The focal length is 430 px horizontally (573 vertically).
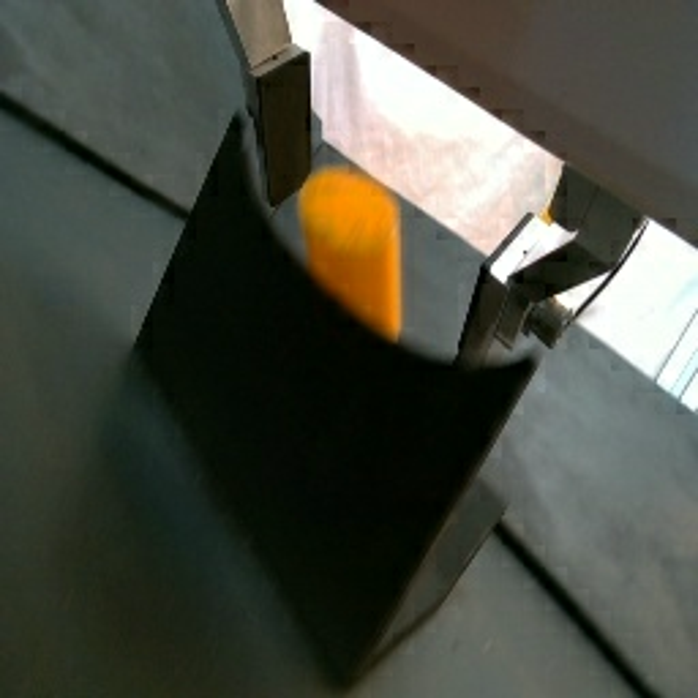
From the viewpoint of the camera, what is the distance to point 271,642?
0.322 feet

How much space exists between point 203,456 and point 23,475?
0.054 m

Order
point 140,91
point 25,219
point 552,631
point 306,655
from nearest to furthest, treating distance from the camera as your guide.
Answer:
point 306,655 < point 25,219 < point 552,631 < point 140,91

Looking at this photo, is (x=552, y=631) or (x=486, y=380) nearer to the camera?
(x=486, y=380)

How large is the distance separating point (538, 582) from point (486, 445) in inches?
9.03

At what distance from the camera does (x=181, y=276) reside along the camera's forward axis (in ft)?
0.503

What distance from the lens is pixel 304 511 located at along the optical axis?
11.5 cm

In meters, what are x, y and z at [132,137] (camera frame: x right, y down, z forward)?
(-0.168, -0.130, 0.342)

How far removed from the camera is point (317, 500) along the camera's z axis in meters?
0.114

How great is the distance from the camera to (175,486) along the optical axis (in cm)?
11.7

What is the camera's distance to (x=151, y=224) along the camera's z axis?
0.998 feet

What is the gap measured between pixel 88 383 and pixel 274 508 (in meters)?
0.061

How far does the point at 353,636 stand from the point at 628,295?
1.653ft

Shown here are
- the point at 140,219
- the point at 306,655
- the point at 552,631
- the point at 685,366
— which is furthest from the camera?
the point at 685,366

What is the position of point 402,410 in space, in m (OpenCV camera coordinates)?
(0.015, 0.011, 0.105)

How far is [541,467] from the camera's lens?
31.9 cm

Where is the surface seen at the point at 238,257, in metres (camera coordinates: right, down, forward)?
(-0.033, -0.023, 0.140)

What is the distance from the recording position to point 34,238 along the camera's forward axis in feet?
0.553

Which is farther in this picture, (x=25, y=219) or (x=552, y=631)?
(x=552, y=631)

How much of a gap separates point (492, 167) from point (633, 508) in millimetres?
373

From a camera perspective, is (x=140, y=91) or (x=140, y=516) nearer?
(x=140, y=516)

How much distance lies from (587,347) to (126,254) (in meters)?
0.382

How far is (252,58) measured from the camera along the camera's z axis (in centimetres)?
13.3
